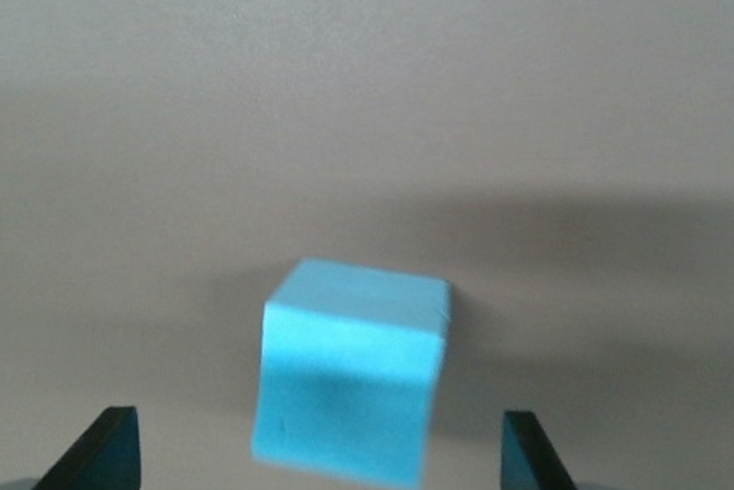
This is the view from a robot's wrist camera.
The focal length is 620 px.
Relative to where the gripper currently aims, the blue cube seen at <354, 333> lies 7mm to the right and 10mm up.
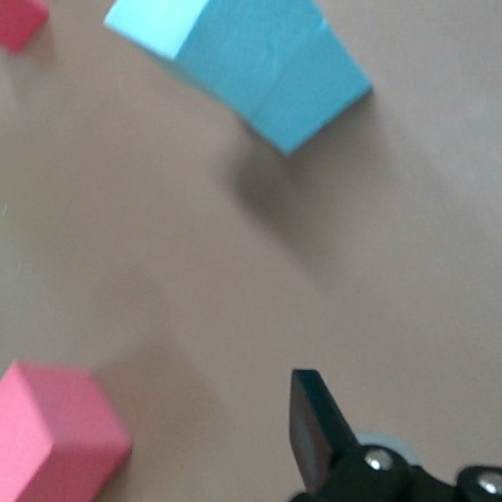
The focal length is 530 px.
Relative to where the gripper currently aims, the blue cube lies 27mm to the right and 125mm up.
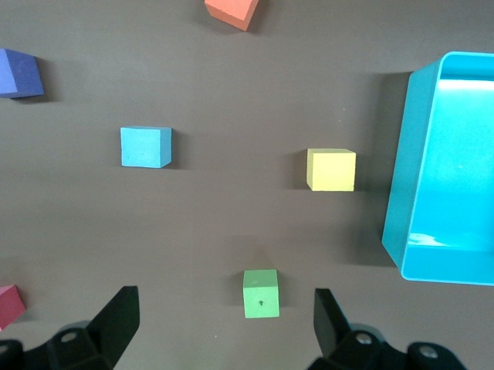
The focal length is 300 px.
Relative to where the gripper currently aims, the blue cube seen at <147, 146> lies 142mm to the left and 87mm up.
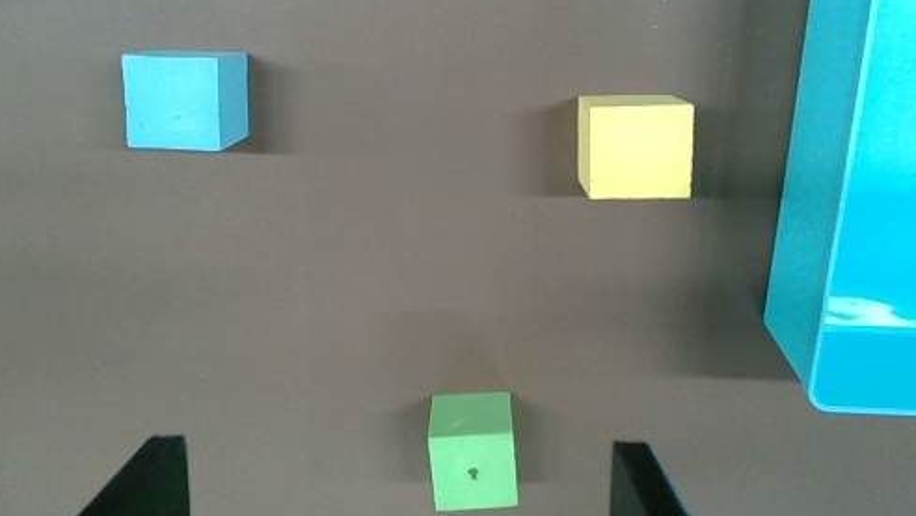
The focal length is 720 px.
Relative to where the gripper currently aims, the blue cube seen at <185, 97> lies 155mm to the left and 87mm up.
